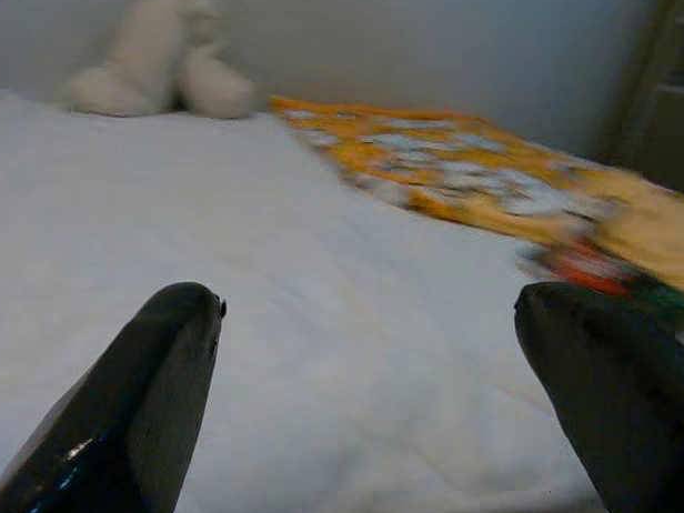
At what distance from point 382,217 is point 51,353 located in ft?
1.561

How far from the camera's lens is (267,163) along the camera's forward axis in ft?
2.829

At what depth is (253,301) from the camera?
1.510ft

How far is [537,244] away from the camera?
65.8 cm

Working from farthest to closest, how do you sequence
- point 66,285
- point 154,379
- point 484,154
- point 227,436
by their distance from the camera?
point 484,154 > point 66,285 > point 227,436 > point 154,379

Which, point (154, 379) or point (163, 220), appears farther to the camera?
point (163, 220)

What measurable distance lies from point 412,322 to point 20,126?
2.831 feet

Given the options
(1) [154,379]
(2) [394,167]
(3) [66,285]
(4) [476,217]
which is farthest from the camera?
(2) [394,167]

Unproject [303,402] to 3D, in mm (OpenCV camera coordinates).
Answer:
(-30, 117, 363)

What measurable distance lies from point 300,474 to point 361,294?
0.212 meters

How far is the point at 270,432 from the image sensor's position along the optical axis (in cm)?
34.1

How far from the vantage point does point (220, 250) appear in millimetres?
544

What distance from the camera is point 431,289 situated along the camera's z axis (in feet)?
1.740

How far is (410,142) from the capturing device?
1.119 metres

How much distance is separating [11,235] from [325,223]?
1.250 ft

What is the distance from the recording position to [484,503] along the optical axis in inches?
14.12

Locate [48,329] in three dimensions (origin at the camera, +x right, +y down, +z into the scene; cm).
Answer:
(-24.9, 6.2, 38.2)

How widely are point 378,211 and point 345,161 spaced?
0.202 metres

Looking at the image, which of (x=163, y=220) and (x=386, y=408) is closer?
(x=386, y=408)

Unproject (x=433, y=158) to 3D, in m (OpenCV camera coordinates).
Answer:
(0.204, -0.219, 1.014)

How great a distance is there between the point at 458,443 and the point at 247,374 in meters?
0.182

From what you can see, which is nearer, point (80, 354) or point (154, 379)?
point (154, 379)

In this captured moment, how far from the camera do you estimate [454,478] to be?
1.173 feet
